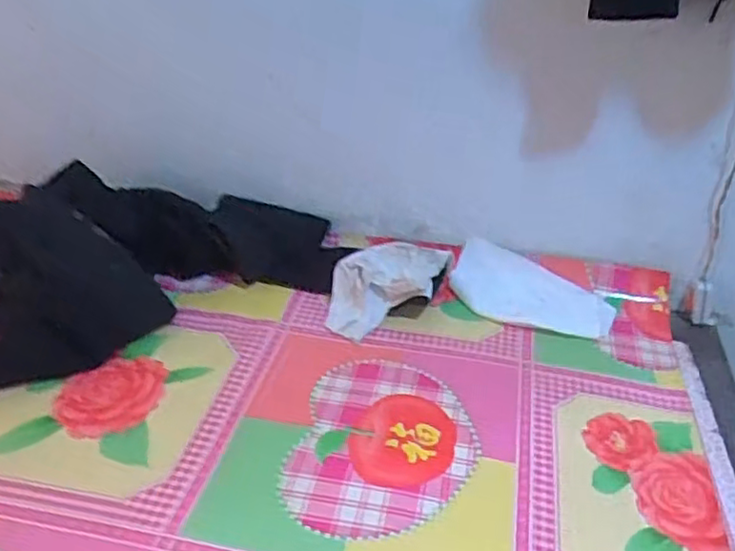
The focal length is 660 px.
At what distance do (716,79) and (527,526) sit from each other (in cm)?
53.7

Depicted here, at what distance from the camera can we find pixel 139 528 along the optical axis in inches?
22.36

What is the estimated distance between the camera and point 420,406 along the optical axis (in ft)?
2.288

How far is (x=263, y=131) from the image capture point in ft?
2.975

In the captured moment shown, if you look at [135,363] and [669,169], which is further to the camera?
[669,169]

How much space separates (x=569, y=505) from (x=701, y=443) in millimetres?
178

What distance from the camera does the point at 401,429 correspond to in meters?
0.667

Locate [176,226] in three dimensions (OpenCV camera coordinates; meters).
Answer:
(-0.243, -0.063, 0.854)

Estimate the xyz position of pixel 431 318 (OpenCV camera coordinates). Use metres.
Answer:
(0.081, 0.055, 0.832)

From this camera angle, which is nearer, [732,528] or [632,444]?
[732,528]

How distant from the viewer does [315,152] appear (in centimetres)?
93.4

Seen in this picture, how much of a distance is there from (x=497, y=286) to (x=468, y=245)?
0.069 meters

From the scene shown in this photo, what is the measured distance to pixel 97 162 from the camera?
1.039 metres

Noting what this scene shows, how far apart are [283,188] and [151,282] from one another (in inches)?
12.48

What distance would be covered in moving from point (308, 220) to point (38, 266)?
34.7 cm

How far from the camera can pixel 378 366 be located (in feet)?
2.476

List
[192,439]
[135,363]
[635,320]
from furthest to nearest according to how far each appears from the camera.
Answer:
[635,320]
[135,363]
[192,439]

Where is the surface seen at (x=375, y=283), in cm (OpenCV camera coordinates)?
(1.0, 1.0, 83.2)

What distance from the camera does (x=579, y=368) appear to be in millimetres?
771

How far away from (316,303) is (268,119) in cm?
24.9

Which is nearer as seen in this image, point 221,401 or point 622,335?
point 221,401

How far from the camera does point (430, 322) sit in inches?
32.68

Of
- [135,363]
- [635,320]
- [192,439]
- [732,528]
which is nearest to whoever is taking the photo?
[732,528]
